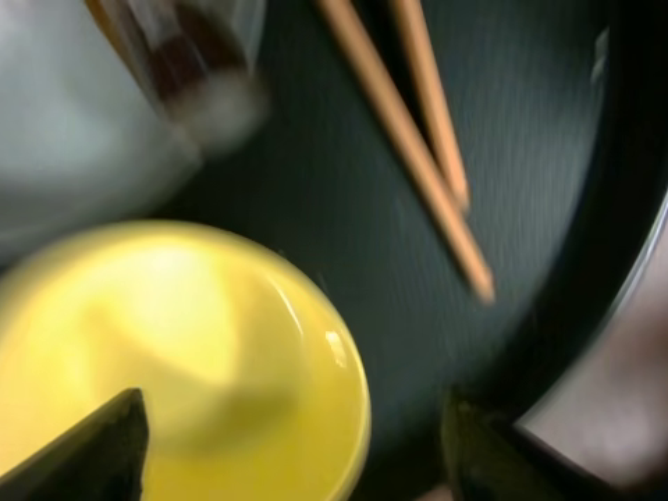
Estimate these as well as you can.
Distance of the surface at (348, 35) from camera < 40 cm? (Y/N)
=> Y
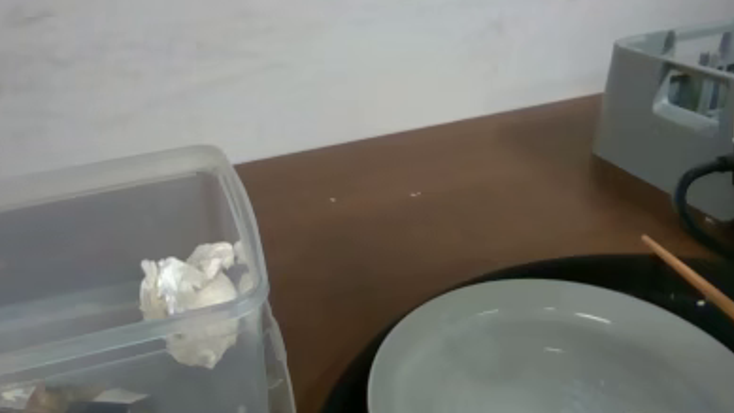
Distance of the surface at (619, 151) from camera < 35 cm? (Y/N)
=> N
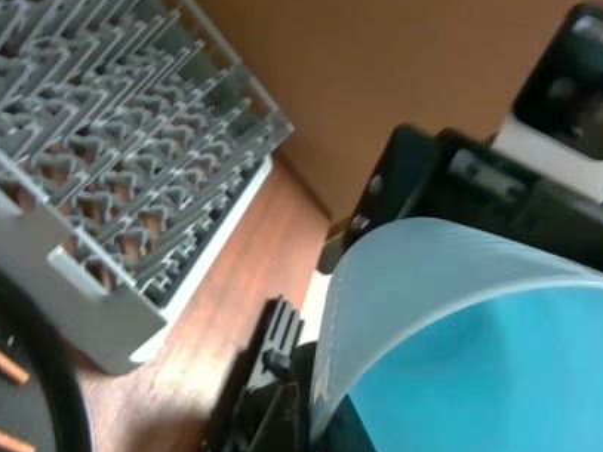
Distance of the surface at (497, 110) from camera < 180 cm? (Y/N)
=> Y
